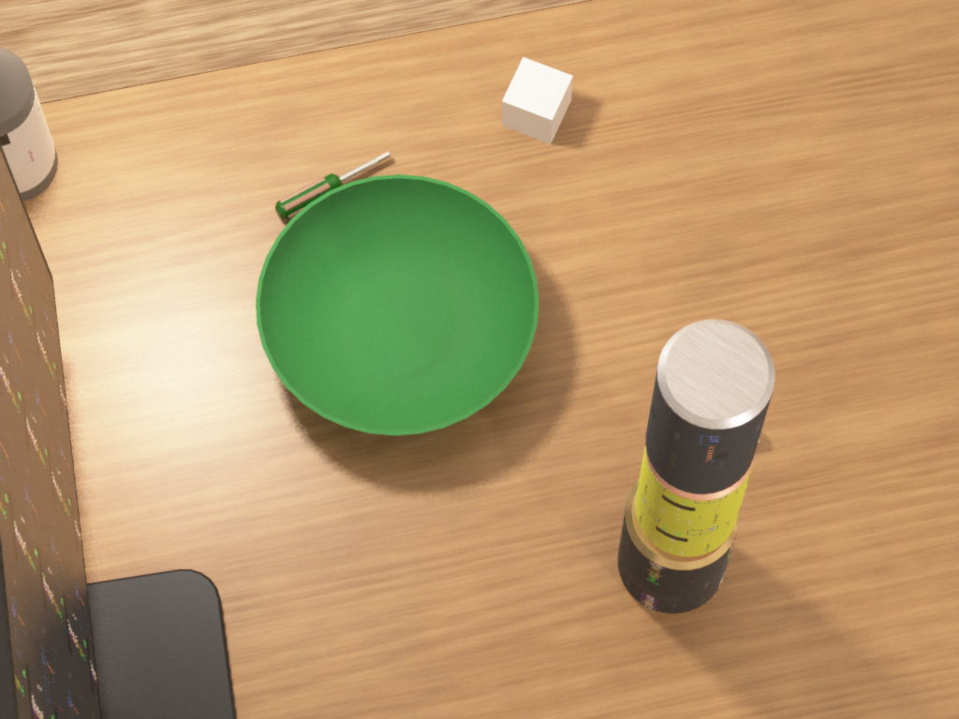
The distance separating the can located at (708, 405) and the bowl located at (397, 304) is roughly 0.45 m.
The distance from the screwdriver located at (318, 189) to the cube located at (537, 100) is 0.17 m.
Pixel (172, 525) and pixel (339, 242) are 0.24 m apart.
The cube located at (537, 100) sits 1.85 m from the camera.
